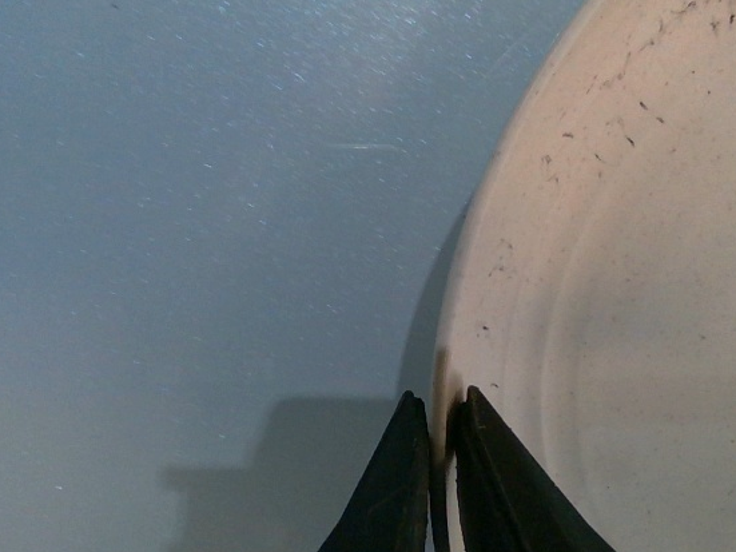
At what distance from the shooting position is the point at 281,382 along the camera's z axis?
4.86 inches

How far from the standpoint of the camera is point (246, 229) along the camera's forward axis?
121 millimetres

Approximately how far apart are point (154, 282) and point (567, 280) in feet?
0.297

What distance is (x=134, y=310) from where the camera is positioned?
4.85 inches

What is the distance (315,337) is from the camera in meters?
0.122

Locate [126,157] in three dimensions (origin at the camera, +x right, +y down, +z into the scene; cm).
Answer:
(-5.3, -2.6, 12.0)

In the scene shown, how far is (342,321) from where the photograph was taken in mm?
121

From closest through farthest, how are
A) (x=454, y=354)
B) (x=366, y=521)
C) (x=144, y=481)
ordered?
(x=366, y=521) → (x=454, y=354) → (x=144, y=481)

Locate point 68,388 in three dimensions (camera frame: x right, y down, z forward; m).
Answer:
(-0.069, 0.026, 0.124)

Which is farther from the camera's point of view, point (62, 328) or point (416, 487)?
point (62, 328)

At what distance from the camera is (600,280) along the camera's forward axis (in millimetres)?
109

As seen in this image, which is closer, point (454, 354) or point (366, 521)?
point (366, 521)

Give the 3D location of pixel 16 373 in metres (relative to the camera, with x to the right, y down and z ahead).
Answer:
(-0.080, 0.022, 0.124)

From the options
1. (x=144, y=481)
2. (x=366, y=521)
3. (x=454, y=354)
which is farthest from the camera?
(x=144, y=481)

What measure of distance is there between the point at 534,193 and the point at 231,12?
0.075 metres

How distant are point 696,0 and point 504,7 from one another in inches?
1.50

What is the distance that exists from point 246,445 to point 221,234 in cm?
5.0

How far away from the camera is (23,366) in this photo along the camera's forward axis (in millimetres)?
123

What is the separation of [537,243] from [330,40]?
62 millimetres

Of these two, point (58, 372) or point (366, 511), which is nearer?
point (366, 511)

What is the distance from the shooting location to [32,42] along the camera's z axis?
116 millimetres

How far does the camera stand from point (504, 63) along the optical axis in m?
0.114

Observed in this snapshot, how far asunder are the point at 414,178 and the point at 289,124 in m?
0.030
